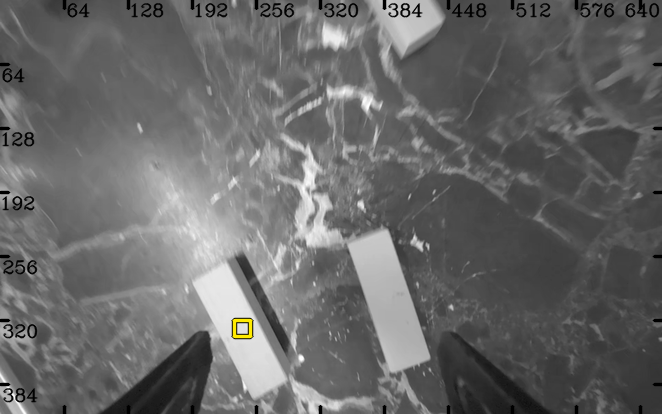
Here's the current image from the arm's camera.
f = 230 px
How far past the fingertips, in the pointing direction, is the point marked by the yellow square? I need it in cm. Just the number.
4.9
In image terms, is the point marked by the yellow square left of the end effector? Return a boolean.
True
